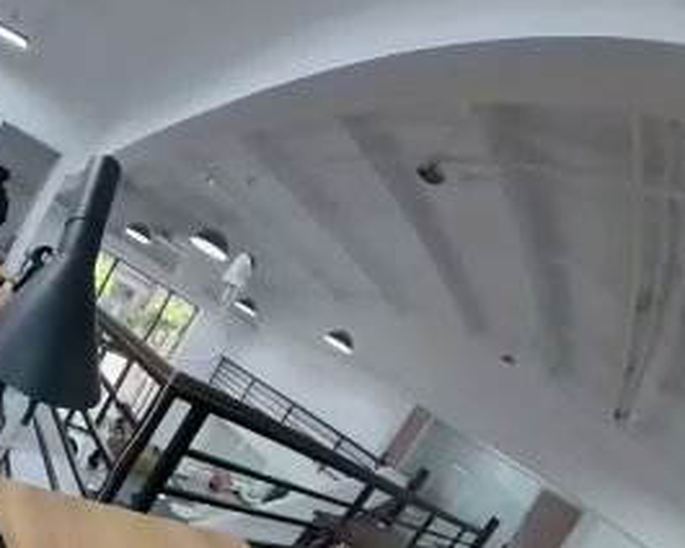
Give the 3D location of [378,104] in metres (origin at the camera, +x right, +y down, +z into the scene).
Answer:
(0.144, -0.579, 1.458)

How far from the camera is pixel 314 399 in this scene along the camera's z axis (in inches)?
272.54

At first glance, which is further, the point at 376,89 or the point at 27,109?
the point at 27,109

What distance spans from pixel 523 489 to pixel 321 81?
20.162ft

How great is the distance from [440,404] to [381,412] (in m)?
1.162

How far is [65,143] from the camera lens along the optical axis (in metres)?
4.161

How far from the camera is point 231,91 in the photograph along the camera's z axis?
75.32 inches

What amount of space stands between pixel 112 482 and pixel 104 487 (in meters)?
0.038

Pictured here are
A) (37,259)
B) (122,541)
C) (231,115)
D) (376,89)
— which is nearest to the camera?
(122,541)

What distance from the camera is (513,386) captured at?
19.358ft

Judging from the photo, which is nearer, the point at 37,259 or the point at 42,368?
the point at 42,368

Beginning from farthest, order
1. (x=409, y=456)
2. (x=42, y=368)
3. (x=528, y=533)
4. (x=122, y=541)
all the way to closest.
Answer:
1. (x=409, y=456)
2. (x=528, y=533)
3. (x=122, y=541)
4. (x=42, y=368)

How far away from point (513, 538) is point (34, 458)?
633.2 cm

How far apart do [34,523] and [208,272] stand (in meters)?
6.422

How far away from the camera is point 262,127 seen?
194.1cm

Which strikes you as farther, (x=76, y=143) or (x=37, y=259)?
(x=76, y=143)

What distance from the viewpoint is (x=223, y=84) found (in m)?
2.086

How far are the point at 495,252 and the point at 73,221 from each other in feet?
13.333

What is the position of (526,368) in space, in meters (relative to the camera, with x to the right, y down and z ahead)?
(2.647, 1.168, 5.751)

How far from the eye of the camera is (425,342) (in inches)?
260.79

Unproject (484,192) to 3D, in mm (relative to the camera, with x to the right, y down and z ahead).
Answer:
(1137, -666, 3450)

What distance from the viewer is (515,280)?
13.841 ft

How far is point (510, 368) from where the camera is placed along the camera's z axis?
5.883 meters
